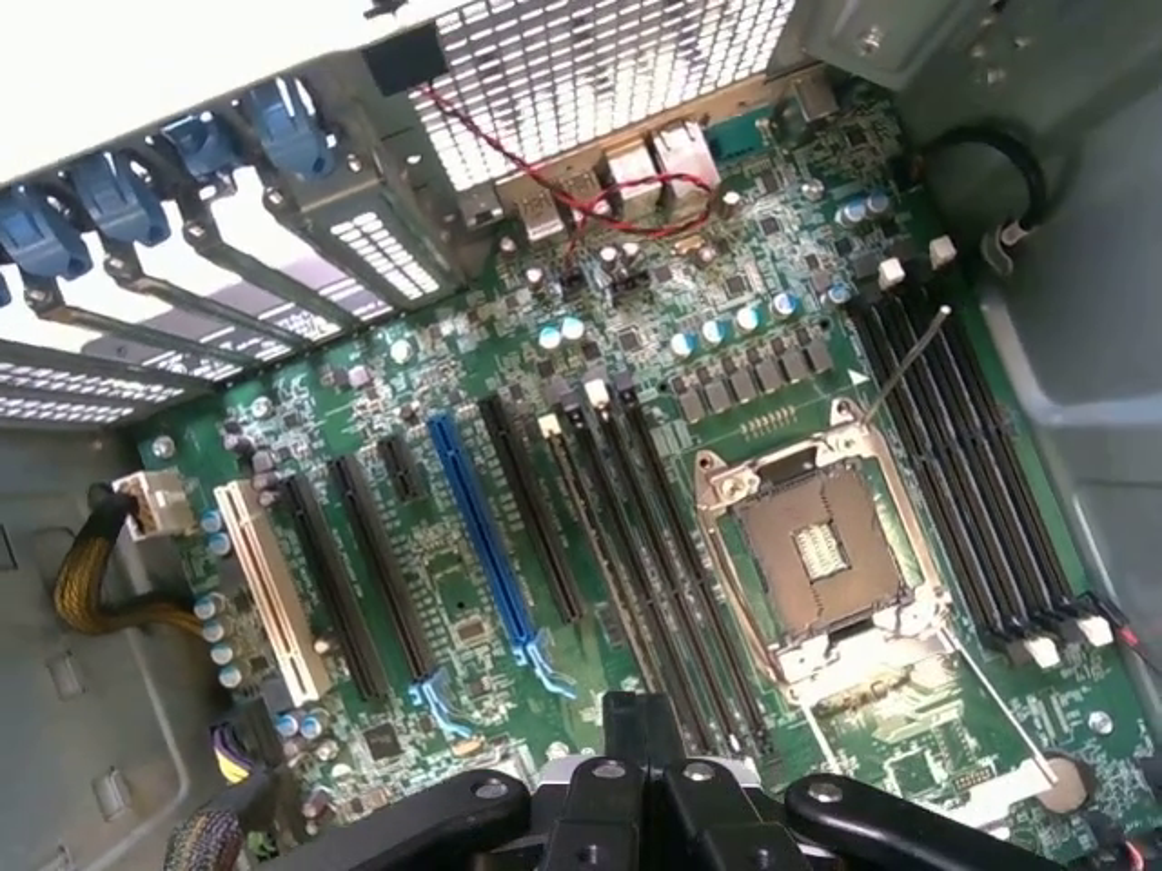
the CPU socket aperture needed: 8 cm
